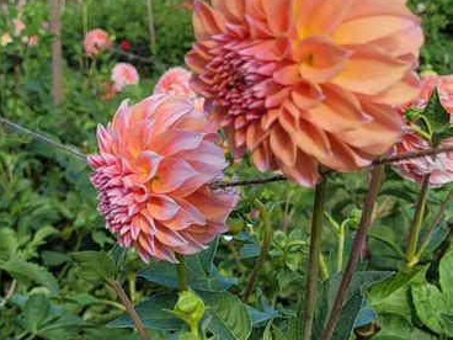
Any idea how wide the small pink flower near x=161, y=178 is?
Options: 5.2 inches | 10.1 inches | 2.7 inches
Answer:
5.2 inches
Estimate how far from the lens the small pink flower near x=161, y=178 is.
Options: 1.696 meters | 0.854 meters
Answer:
0.854 meters
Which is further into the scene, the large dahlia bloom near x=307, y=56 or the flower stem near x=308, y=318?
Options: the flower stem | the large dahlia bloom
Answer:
the flower stem
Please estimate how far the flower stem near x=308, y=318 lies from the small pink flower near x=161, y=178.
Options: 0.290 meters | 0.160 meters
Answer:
0.160 meters
